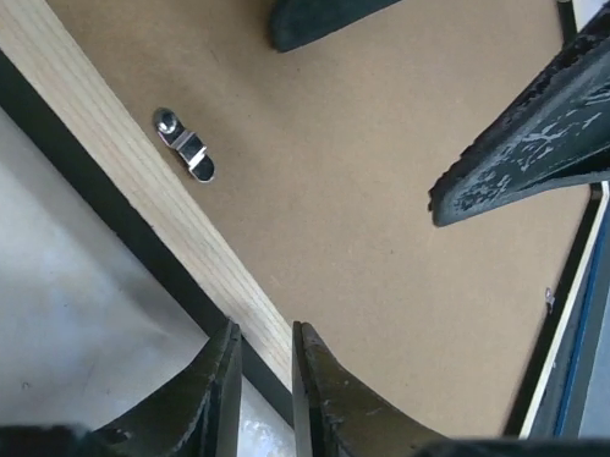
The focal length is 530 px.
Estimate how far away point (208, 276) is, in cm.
14.2
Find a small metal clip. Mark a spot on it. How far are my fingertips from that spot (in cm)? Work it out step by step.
Where the fingertips would meet: at (266, 337), depth ≈ 14.9 cm
Small metal clip: at (176, 135), depth ≈ 14.1 cm
Ahead = object depth - fingertip depth = 14.1 - 14.9 = -0.8 cm
Right of the fingertips ≈ -2.4 cm
Down from the fingertips ≈ -5.5 cm
Total distance = sqrt(ahead^2 + right^2 + down^2) = sqrt((-0.8)^2 + (-2.4)^2 + (-5.5)^2) = 6.1 cm
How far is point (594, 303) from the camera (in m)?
0.475
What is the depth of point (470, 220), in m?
0.273
